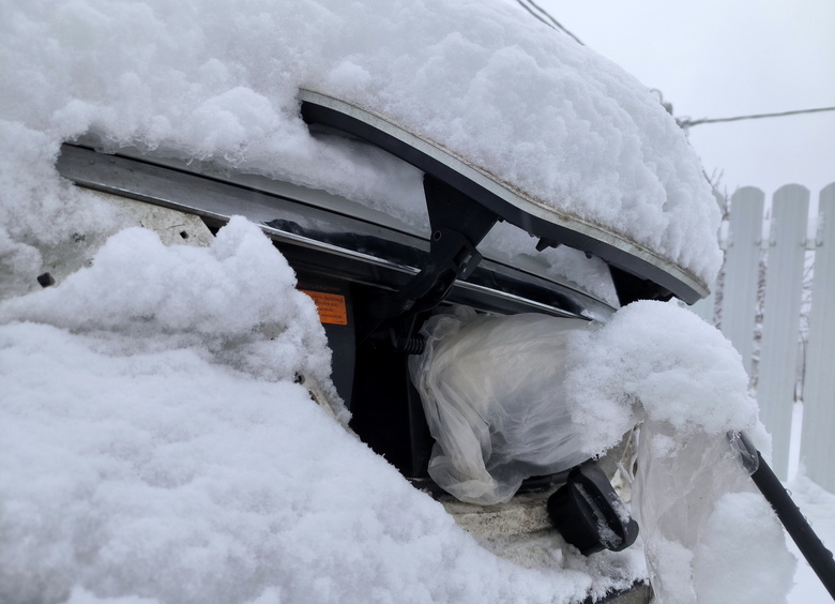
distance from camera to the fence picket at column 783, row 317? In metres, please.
About 2.53 metres from the camera.
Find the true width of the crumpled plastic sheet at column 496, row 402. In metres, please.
Around 0.18 metres across.
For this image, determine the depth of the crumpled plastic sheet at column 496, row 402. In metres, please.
Looks like 0.73 metres.
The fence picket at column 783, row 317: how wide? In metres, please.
It measures about 0.11 metres.
